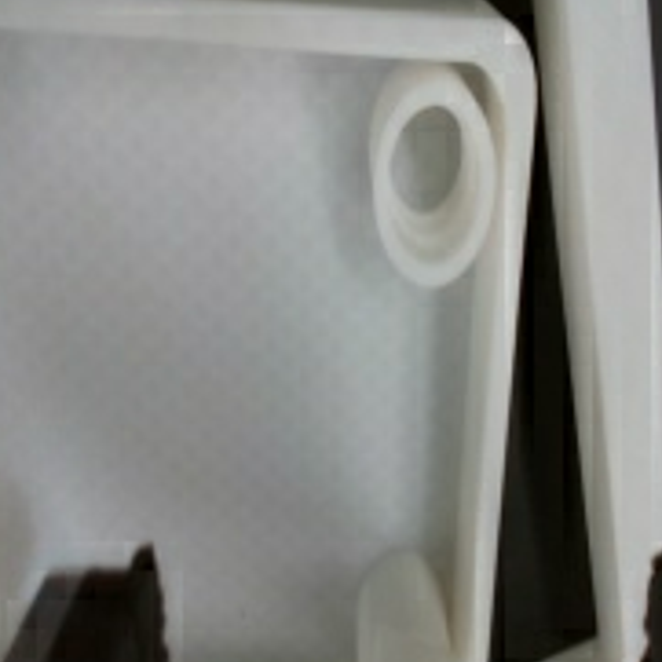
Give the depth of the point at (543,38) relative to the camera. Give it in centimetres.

16.4 centimetres.

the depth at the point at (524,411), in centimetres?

20.1 centimetres.

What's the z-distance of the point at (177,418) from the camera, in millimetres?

202 millimetres.

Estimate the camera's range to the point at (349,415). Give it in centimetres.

20.1 centimetres.

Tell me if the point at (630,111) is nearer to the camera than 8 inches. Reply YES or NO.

YES.

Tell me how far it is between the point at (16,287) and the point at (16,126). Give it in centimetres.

3.0 centimetres.

